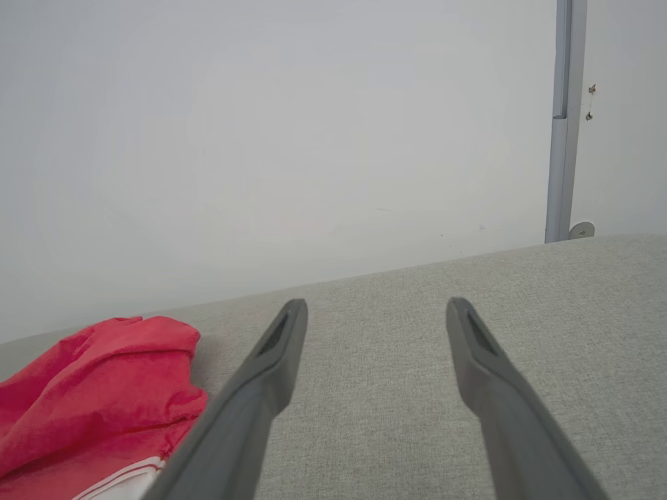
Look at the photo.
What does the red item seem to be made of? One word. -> Fabric
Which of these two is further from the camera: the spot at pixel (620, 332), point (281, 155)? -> Point (281, 155).
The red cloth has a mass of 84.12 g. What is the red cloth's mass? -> 84.12 g
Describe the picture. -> Two dark gripper fingers point toward a grey fabric-covered surface with a crumpled red cloth at the left and a pale wall with a vertical grey strip behind.
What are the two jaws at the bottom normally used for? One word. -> Gripping
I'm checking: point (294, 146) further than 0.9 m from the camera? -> No.
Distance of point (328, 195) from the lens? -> 0.517 m.
